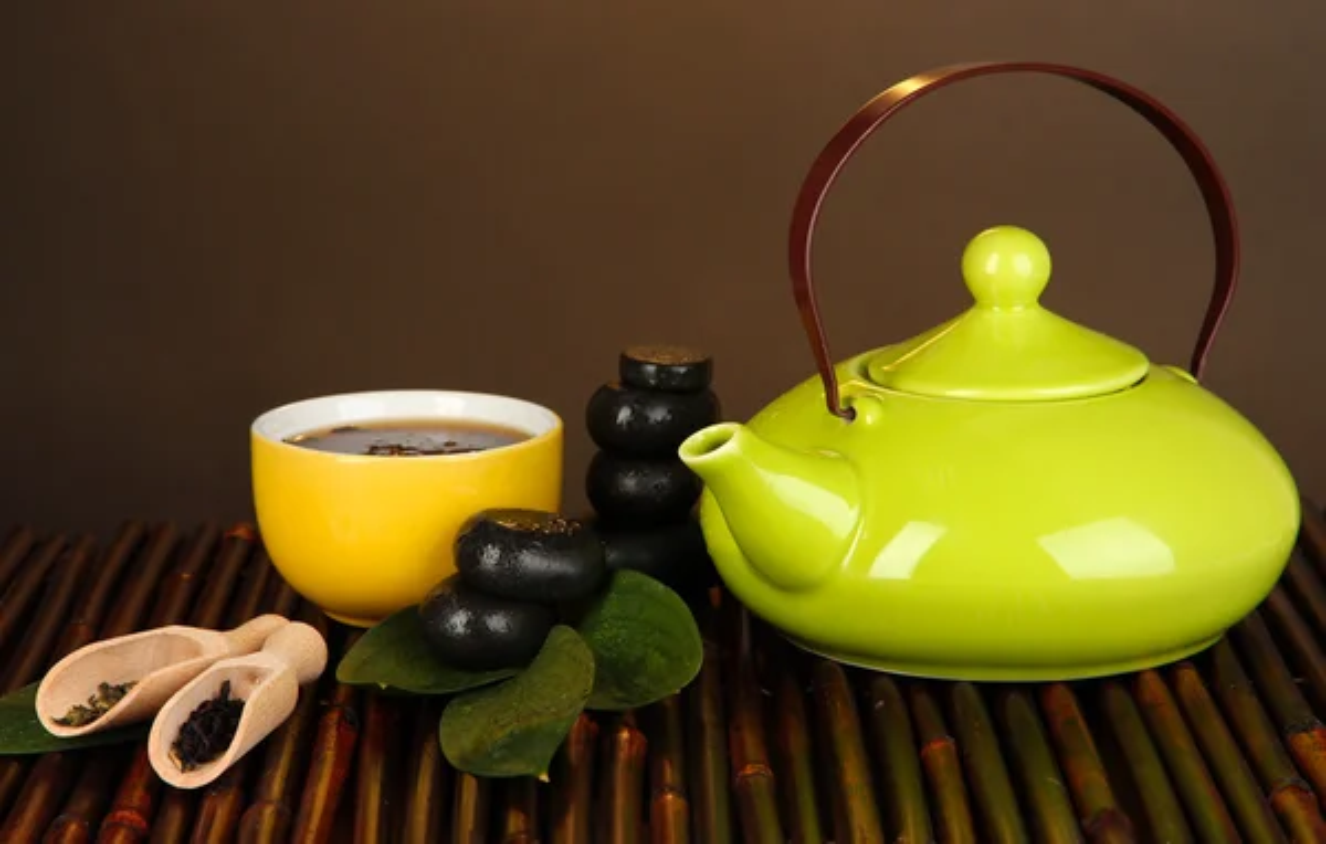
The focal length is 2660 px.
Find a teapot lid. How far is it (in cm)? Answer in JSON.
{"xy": [1008, 336], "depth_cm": 78.8}
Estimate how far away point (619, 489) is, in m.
0.836
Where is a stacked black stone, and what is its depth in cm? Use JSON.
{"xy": [650, 465], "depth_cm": 83.8}
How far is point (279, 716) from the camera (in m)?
0.746
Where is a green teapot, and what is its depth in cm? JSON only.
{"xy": [997, 469], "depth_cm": 75.2}
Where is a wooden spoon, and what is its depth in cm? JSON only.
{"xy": [142, 668], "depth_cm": 76.7}
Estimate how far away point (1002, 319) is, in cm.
79.1
